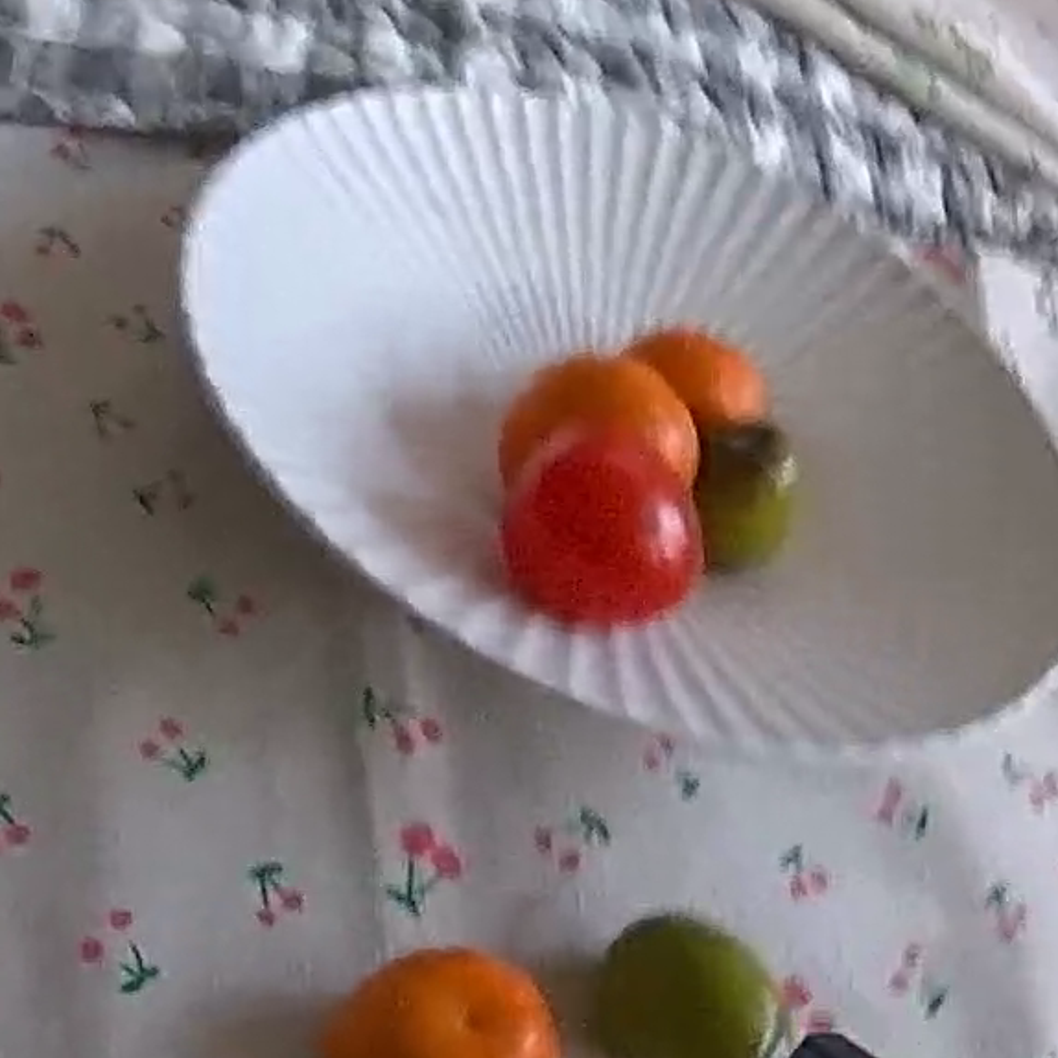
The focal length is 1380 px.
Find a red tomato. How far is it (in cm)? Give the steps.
Location: (596, 529)
Opposite edges: (601, 430), (601, 625)
Apparent size = 625 - 430 = 195 px
Actual size ≈ 3.5 cm
Distance from the camera = focal length × actual size / apparent size = 1380 × 3.5 / 195 = 24.8 cm
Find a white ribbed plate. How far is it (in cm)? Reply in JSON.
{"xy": [391, 255], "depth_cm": 30.9}
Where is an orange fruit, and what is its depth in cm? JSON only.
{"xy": [443, 1053], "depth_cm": 19.7}
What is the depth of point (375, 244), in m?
0.306
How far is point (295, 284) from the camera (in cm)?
28.3
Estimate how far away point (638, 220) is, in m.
0.341
